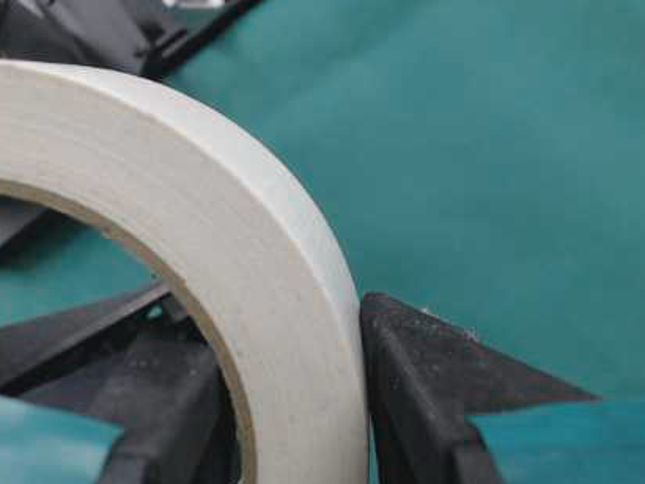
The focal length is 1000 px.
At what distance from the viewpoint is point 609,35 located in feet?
1.565

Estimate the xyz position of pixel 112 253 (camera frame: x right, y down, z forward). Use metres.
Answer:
(-0.115, 0.006, 0.545)

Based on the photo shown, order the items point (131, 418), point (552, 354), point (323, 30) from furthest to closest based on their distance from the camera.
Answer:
point (323, 30)
point (552, 354)
point (131, 418)

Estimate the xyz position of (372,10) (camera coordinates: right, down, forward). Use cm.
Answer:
(2.7, -12.8, 55.9)

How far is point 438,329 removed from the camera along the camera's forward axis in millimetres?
125

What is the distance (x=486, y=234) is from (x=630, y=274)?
2.63 inches

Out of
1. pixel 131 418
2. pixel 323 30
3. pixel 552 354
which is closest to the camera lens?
pixel 131 418

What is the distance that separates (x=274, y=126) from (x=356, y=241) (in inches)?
3.90

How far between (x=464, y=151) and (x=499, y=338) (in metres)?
0.102

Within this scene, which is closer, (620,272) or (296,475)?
(296,475)

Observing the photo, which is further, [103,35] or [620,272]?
[103,35]

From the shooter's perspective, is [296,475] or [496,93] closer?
[296,475]

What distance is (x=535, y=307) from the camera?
0.421 m

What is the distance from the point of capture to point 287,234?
11.9cm

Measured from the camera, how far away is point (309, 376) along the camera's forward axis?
123 millimetres

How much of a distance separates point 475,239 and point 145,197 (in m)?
0.344

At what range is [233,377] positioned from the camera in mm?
122

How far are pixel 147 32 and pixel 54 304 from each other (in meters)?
0.182

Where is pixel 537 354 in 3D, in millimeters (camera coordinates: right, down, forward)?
(87, 46, 409)

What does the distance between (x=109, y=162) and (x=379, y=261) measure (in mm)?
355

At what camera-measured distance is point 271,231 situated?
119mm

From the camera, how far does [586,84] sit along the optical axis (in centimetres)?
46.9

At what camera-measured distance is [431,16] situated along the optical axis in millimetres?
538
